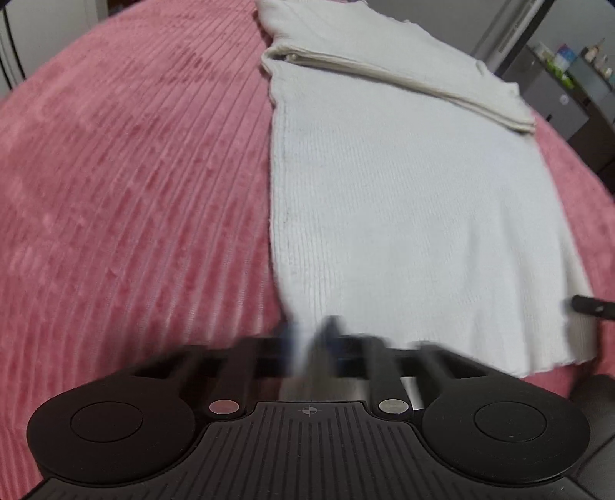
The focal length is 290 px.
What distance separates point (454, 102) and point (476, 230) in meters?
0.203

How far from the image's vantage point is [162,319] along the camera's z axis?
13.8cm

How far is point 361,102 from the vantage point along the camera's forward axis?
0.802ft

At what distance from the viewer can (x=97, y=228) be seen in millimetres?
149

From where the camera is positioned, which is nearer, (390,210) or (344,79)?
(390,210)

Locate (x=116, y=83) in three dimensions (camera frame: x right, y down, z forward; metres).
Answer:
(-0.187, -0.167, 0.195)

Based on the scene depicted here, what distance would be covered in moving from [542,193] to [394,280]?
0.973 feet

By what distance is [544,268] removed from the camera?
21.1 cm

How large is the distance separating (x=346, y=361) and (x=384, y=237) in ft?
0.314

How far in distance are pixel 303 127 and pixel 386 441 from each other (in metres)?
0.218

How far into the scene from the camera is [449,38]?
1.226 m

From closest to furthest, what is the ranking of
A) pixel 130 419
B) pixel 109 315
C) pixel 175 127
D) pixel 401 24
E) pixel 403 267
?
pixel 130 419 < pixel 109 315 < pixel 403 267 < pixel 175 127 < pixel 401 24

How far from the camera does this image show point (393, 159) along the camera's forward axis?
0.720ft

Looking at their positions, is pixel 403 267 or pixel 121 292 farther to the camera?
pixel 403 267

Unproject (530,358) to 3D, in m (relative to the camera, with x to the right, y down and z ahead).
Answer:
(0.171, 0.080, 0.159)

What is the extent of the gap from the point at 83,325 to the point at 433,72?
439 millimetres

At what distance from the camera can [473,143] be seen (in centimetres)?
26.4

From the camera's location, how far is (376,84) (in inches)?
10.41

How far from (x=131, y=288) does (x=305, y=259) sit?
0.334 feet

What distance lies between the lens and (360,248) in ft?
0.551

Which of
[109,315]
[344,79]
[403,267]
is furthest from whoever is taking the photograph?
[344,79]

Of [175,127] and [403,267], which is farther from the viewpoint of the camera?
[175,127]

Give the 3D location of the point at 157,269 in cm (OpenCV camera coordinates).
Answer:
(-8.7, 0.9, 14.8)
